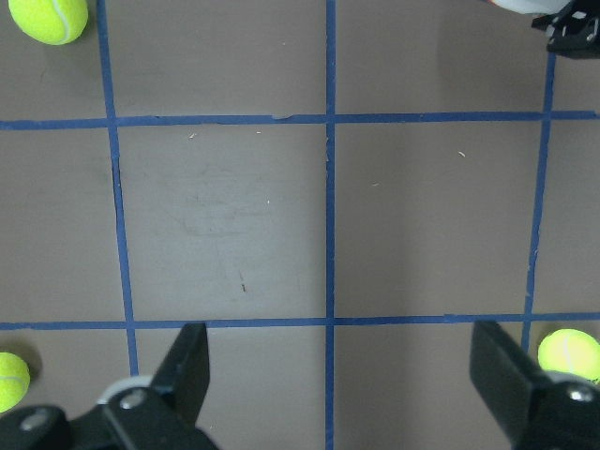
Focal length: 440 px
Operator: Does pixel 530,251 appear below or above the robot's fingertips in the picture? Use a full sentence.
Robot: Pixel 530,251 appears above the robot's fingertips in the picture.
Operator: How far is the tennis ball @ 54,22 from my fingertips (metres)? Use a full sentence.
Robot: Right now, the tennis ball @ 54,22 is 0.421 meters from the gripper tips.
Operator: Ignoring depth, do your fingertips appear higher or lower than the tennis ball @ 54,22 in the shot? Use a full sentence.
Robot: In the shot, the fingertips appear lower than the tennis ball @ 54,22.
